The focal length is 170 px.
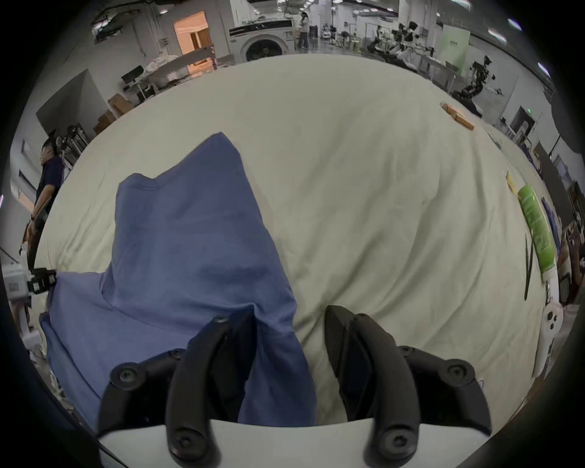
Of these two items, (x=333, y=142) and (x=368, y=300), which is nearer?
(x=368, y=300)

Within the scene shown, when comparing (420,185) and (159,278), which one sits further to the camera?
(159,278)

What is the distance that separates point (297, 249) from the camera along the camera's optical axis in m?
0.120

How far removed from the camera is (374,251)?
11.1 cm

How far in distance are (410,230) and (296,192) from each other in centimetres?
9.6

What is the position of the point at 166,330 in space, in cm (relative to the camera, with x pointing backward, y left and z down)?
(-14.9, 14.9, 11.3)

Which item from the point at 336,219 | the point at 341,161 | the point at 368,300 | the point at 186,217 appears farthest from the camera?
the point at 186,217

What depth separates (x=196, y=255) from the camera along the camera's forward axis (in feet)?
0.537

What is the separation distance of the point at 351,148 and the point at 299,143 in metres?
0.054

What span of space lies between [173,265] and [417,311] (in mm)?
229

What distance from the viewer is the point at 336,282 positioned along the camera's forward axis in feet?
0.350

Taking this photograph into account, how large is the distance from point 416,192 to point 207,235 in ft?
0.695

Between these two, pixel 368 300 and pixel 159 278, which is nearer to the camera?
pixel 368 300

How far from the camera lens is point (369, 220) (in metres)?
0.121

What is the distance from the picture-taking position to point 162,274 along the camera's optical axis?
15.6 centimetres

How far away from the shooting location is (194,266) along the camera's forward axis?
161mm

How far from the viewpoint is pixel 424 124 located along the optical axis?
7.20 inches

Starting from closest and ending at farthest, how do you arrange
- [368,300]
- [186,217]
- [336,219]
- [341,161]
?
[368,300] < [336,219] < [341,161] < [186,217]

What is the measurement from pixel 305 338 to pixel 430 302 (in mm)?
116

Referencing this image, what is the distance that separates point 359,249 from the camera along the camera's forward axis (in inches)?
4.43

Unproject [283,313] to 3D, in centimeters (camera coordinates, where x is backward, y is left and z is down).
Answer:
(-14.8, 0.9, 7.2)

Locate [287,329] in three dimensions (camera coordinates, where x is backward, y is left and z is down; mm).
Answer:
(-145, 5, 88)

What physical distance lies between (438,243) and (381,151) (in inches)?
4.22
